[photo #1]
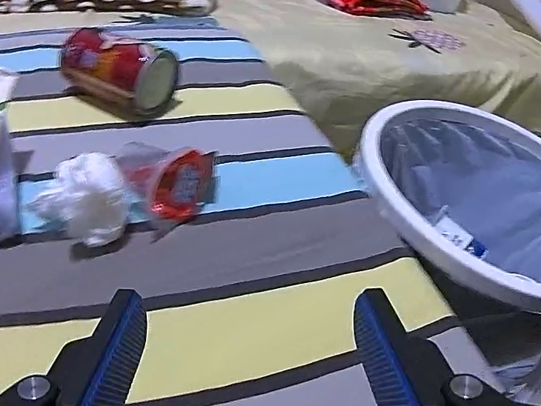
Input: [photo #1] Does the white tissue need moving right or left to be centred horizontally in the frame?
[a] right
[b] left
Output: [a]
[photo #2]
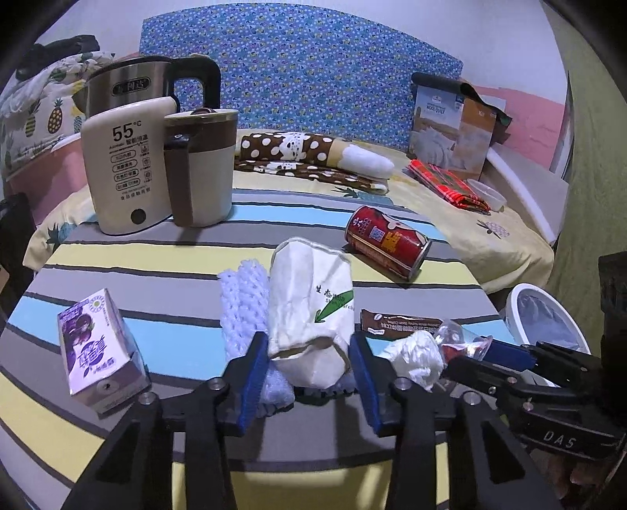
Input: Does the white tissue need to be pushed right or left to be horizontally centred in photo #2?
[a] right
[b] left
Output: [b]
